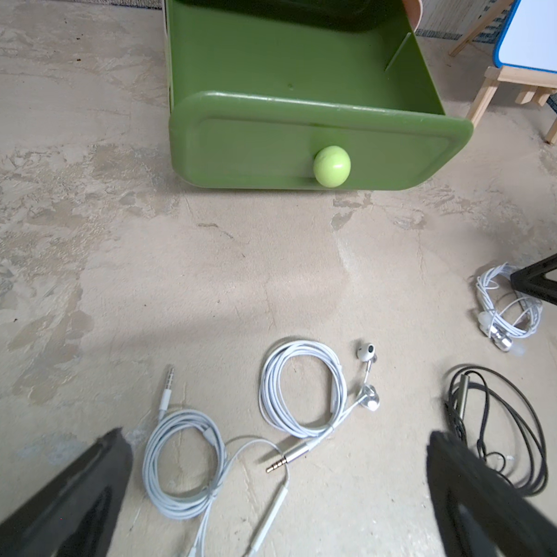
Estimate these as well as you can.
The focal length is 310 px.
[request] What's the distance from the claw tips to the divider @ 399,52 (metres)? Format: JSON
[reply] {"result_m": 0.303}
